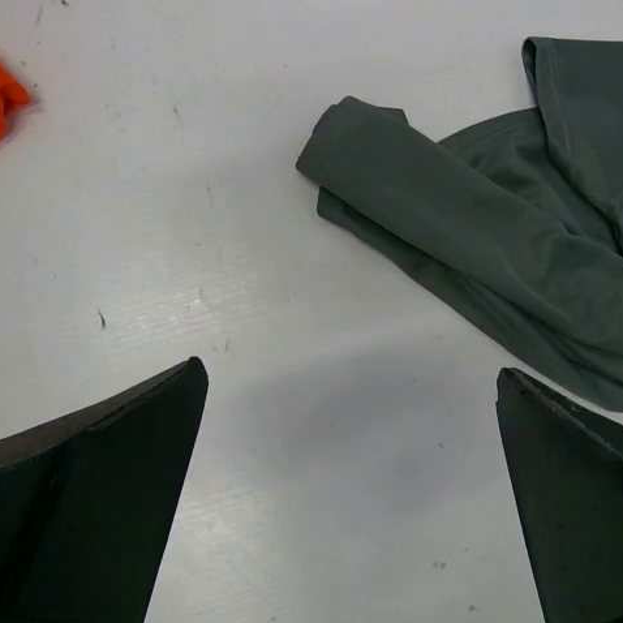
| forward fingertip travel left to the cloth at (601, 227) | 8.8 inches |
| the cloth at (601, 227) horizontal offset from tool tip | 7.1 inches right |
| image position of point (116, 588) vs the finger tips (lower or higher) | lower |
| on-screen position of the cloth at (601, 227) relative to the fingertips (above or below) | above |
